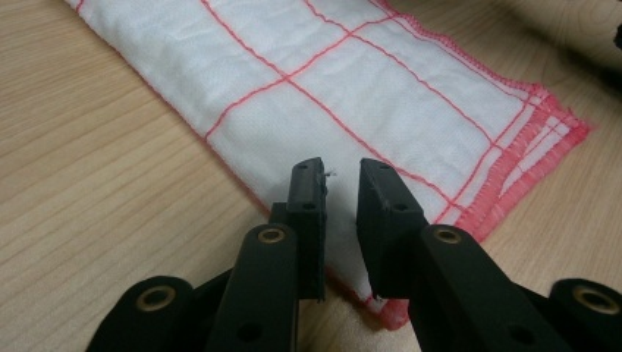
| the surface at (91, 88) depth from viewpoint | 0.13 m |
| the surface at (307, 138) depth from viewpoint | 0.13 m |
| the surface at (176, 261) depth from viewpoint | 0.10 m |
